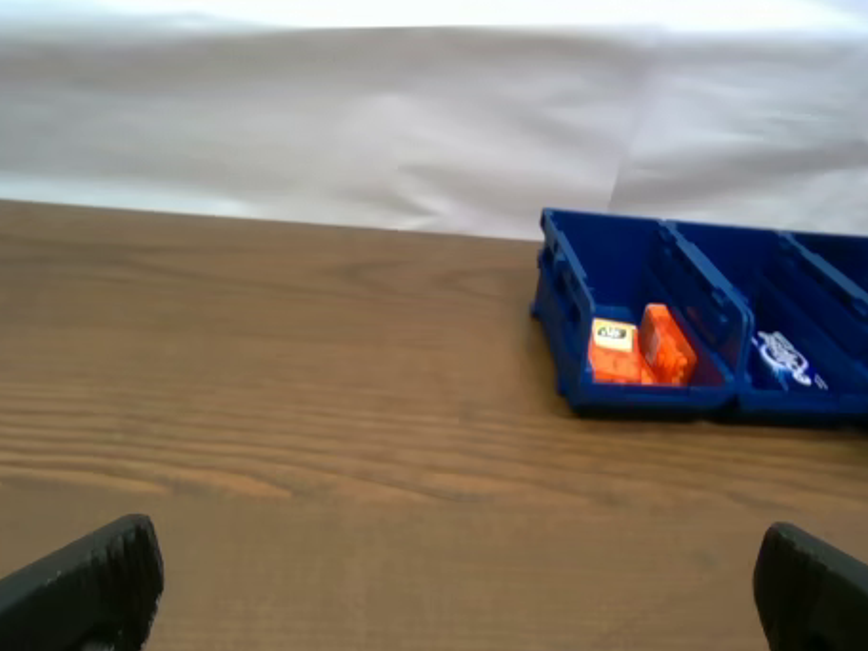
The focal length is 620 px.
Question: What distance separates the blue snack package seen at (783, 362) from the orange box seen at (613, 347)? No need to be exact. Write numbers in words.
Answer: Twelve centimetres

